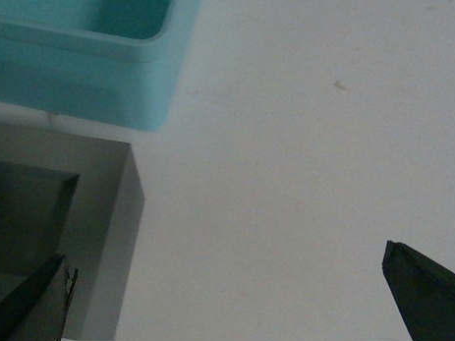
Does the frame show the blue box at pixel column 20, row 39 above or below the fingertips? above
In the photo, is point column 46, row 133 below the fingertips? no
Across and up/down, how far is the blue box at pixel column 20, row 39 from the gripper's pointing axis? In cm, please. left 9.2, up 2.7
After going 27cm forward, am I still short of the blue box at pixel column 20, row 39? no
